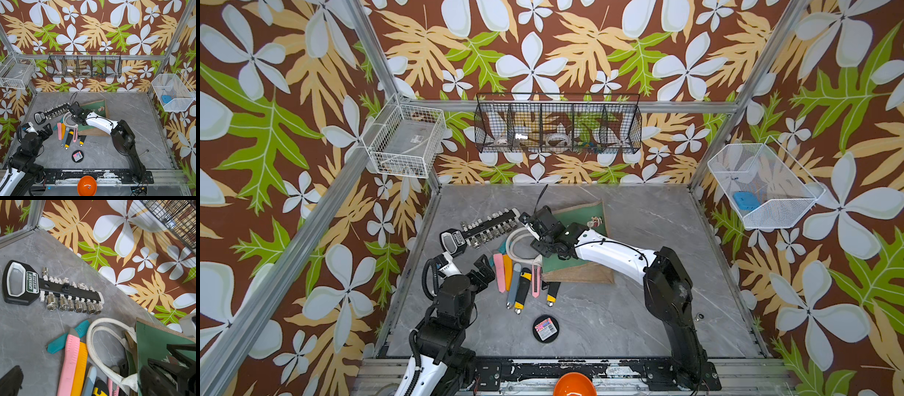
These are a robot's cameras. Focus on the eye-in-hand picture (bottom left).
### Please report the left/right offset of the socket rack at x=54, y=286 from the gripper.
7.7 cm left

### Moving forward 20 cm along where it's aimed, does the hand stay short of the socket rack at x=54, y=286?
yes

